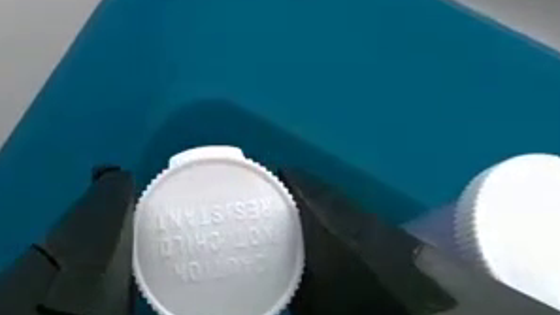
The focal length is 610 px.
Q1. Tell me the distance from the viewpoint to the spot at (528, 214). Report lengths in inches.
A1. Around 4.0 in

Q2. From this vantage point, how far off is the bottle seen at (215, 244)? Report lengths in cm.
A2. Around 9.2 cm

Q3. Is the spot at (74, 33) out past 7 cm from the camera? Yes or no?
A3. Yes

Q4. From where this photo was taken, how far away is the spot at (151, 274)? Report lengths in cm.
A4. Around 9.0 cm

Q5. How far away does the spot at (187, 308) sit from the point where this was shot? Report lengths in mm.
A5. Around 90 mm

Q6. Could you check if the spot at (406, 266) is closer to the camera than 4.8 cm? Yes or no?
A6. No

